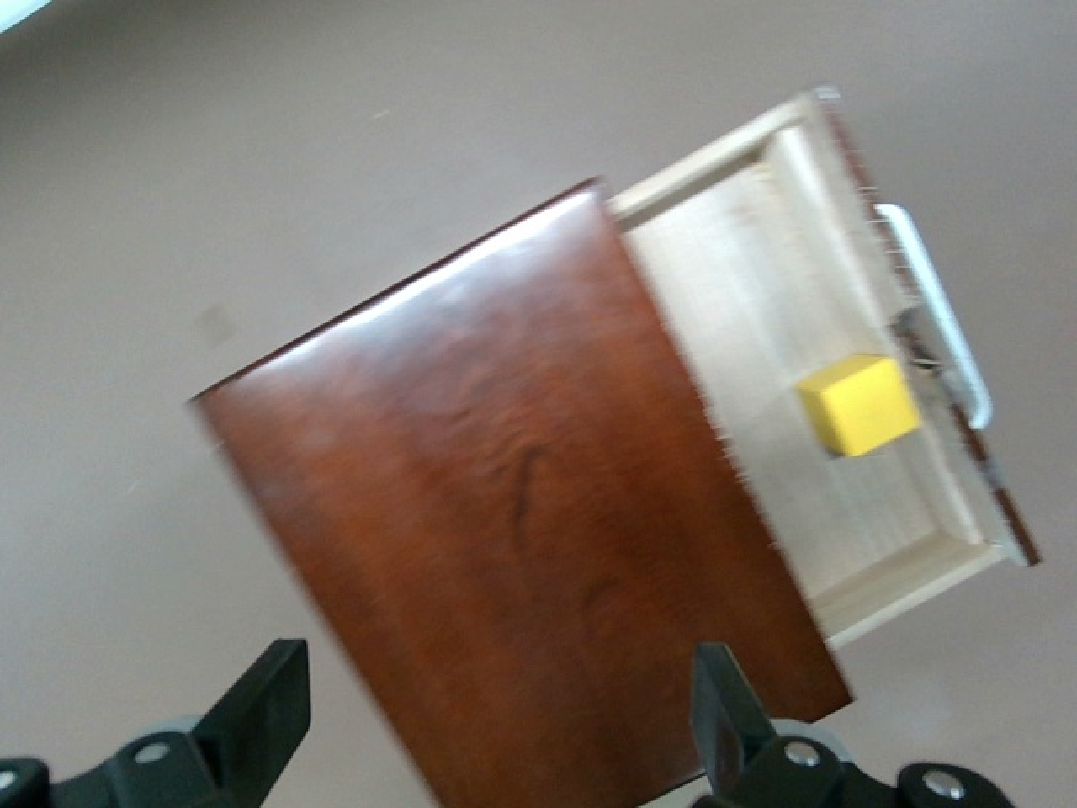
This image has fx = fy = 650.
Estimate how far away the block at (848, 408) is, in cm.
39.8
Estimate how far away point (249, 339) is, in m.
0.565
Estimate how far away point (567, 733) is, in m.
0.389
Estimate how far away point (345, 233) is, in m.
0.553
